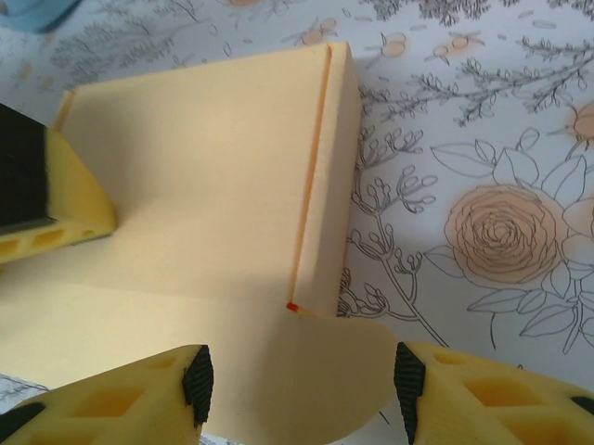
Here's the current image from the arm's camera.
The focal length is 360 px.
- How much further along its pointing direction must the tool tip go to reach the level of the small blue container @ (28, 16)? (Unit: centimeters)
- About 26.2 cm, forward only.
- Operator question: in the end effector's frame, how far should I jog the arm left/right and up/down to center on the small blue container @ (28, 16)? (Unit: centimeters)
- Move 21.6 cm left and 10.0 cm up.
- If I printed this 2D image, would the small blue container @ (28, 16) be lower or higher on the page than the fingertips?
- In the 2D image, the small blue container @ (28, 16) appears higher than the fingertips.
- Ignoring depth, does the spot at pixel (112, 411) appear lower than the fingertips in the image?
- Yes.
